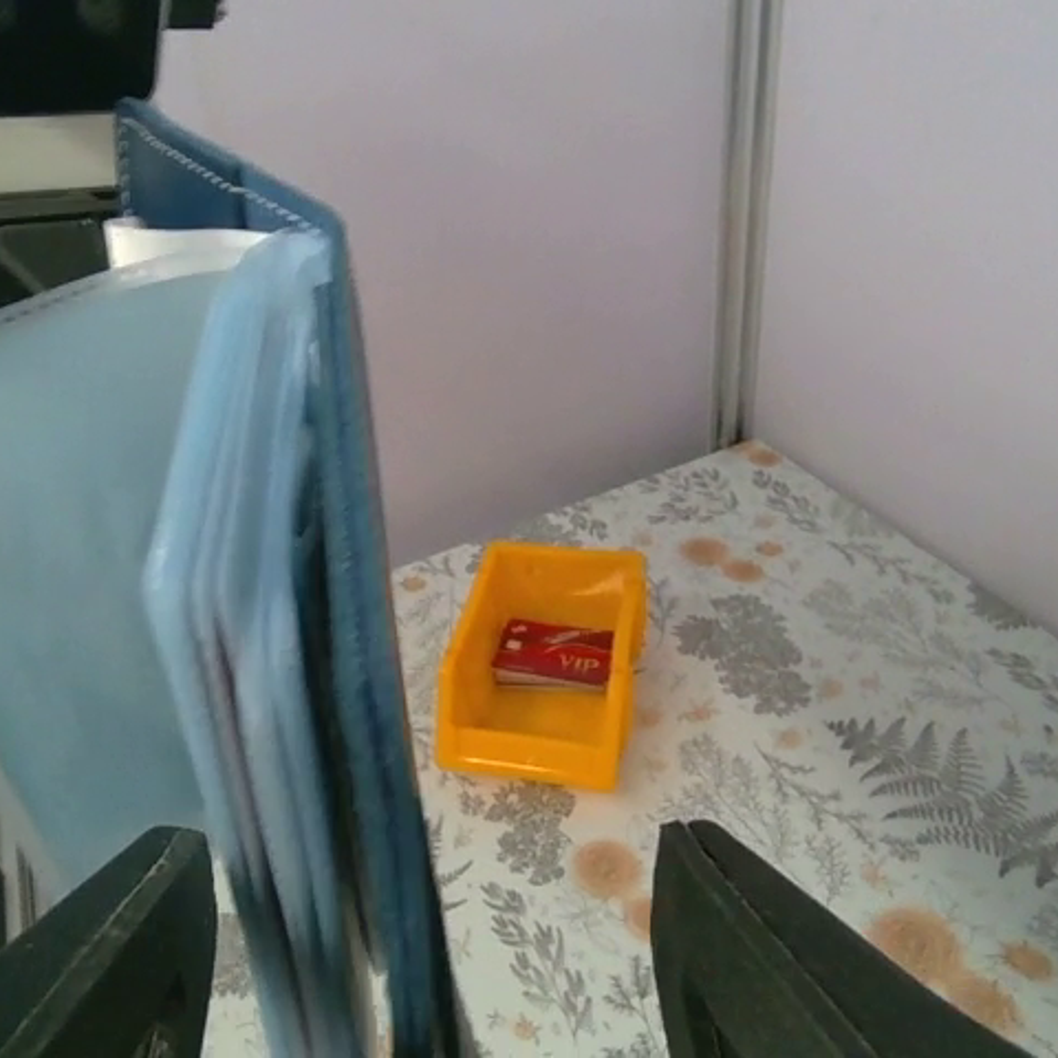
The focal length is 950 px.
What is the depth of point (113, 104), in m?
0.178
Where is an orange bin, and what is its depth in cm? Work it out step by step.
Pixel: (521, 732)
Endpoints: (447, 649), (633, 672)
Size in the image = sqrt((633 - 447)^2 + (672 - 649)^2) = 187 px
Real size: about 12.6 cm
Distance = focal length * real size / size in the image = 950 * 12.6 / 187 = 64.0 cm
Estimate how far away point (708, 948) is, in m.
0.078
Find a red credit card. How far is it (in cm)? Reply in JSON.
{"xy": [554, 655], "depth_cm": 71.2}
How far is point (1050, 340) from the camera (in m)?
0.621
